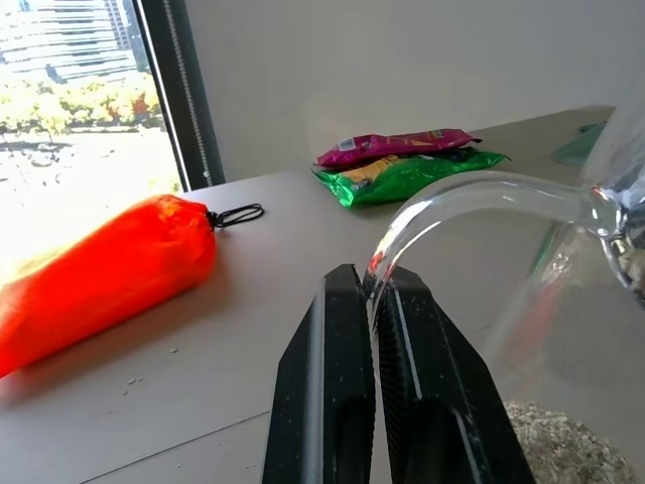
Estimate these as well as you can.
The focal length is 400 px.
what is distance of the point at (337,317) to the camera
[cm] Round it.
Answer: 7
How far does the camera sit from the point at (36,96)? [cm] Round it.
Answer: 96
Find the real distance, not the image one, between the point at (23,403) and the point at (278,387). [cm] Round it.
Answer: 24
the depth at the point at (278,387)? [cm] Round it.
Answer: 6
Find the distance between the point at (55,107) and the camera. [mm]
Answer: 982
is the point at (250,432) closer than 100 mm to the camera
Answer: no
